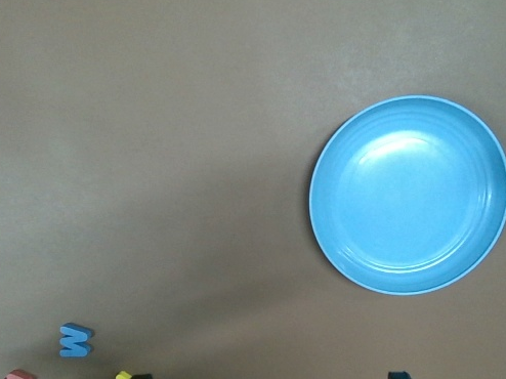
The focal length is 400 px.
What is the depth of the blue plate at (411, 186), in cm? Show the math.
Real span ≈ 19.7 cm
Edge pixels: (318, 241), (501, 149)
Span in the image = √((501 − 318)² + (241 − 149)²) = 205 px
Distance = focal length × real span ÷ span in the image = 400 × 19.7 ÷ 205 = 38.4 cm
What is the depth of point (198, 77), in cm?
38.5
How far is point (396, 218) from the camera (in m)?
0.413
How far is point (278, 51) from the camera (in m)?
0.380
